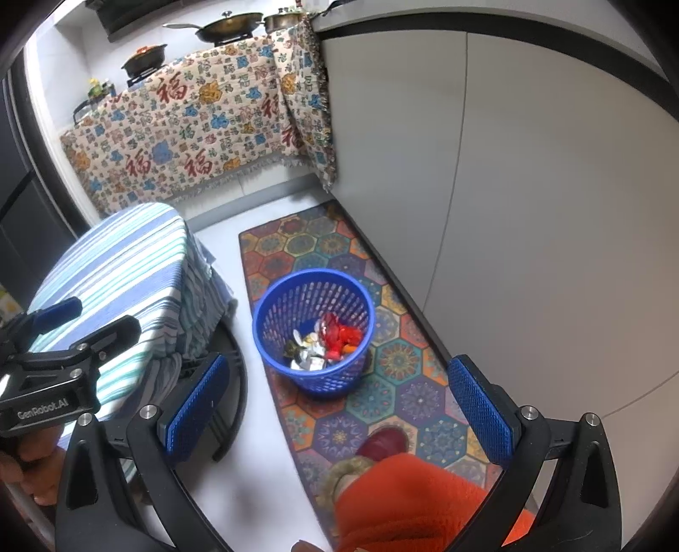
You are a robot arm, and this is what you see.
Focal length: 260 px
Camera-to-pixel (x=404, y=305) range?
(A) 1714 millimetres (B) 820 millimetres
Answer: B
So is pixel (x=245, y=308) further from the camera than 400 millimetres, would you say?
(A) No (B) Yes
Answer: B
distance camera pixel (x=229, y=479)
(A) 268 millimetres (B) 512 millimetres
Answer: B
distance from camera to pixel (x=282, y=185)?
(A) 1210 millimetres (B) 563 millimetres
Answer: A
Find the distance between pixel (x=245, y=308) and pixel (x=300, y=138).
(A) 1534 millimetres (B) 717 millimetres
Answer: B
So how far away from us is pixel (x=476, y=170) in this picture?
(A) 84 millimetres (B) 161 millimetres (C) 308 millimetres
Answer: C
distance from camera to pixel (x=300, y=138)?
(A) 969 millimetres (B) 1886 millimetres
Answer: A
